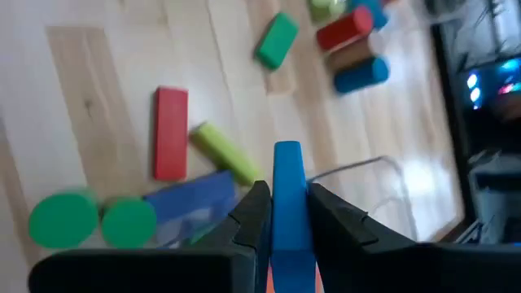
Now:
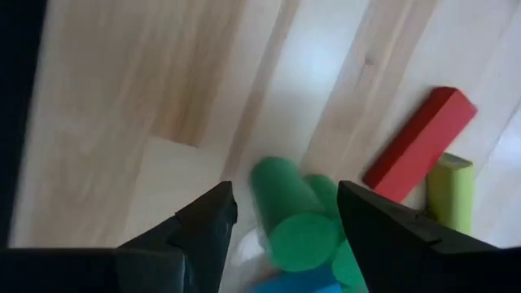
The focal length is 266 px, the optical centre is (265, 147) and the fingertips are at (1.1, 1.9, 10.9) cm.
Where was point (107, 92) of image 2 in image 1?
out of view
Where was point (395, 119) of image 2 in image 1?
[143, 124]
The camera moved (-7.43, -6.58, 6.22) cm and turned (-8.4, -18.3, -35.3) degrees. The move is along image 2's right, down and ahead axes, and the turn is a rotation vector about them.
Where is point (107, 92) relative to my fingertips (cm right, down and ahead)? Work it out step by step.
Same point in image 1: out of view, so can't triangulate
Depth ≈ 12.8 cm
Right of the camera = (x - centre x) × depth / focal length = (107 - 265) × 12.8 / 266 = -7.6 cm
Down from the camera = (y - centre y) × depth / focal length = (92 - 147) × 12.8 / 266 = -2.6 cm
Offset = (right, down, depth) - fingertips = (-7.6, -2.6, 12.8) - (1.1, 1.9, 10.9) = (-8.7, -4.5, 1.9) cm
Would the fingertips close on that exact spot? no
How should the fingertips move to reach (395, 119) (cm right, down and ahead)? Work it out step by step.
Same point in image 1: (143, 124)
Lens distortion: small
With the camera's turn undone = (143, 124) rotated by (8.4, 18.3, 35.3) degrees = (273, 49)
Parallax in x = 273 - 395 = -122 px
Pixels from centre = 273 - 265 = 8 px
Depth = (focal length × move right - pixels from centre × move ahead) / parallax = (266 × (-7.43) - 8 × 6.22) / (-122) = (-1976.38 - 49.76) / (-122) = -2026.14 / (-122) = 16.6 cm
Right of the camera = (x - centre x) × depth / focal length = (395 - 265) × 16.6 / 266 = 8.1 cm
Down from the camera = (y - centre y) × depth / focal length = (119 - 147) × 16.6 / 266 = -1.7 cm
Offset = (right, down, depth) - fingertips = (8.1, -1.7, 16.6) - (1.1, 1.9, 10.9) = (7.0, -3.6, 5.7) cm
Would the fingertips close on that exact spot? no
